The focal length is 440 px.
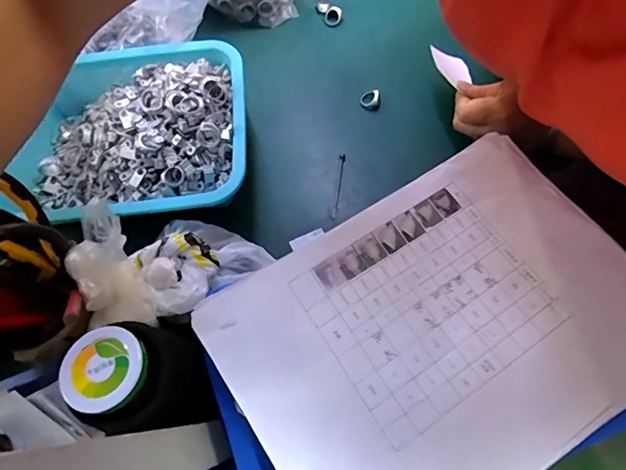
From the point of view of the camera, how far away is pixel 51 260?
0.35 meters

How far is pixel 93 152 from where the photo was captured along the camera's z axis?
17.95 inches

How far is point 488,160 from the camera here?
371 mm

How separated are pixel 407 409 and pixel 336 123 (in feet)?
1.07

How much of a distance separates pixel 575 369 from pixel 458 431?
0.10m

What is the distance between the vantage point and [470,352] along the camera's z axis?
0.32 m

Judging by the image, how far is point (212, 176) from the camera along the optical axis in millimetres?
437

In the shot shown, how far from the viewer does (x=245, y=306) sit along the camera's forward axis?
0.31 metres

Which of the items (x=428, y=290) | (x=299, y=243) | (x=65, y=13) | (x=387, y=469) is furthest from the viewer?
(x=299, y=243)

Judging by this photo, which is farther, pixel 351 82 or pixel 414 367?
pixel 351 82

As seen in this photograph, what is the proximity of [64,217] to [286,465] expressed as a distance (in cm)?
29.9

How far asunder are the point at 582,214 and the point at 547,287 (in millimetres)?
74

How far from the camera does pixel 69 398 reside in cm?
24.9

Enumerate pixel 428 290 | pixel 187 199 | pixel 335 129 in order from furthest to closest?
pixel 335 129, pixel 187 199, pixel 428 290

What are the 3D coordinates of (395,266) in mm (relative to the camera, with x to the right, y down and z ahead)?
(64, 24, 336)

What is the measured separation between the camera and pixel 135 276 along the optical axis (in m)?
0.35

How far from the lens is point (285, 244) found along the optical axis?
462mm

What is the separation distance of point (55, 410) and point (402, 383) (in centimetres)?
25.1

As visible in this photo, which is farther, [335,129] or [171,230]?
[335,129]

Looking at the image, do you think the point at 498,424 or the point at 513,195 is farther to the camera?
the point at 513,195

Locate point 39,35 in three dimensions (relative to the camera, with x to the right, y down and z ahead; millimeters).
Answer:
(-126, -92, 202)

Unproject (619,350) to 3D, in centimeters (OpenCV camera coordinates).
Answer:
(22.1, 8.3, 31.4)

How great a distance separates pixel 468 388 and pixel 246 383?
0.15m
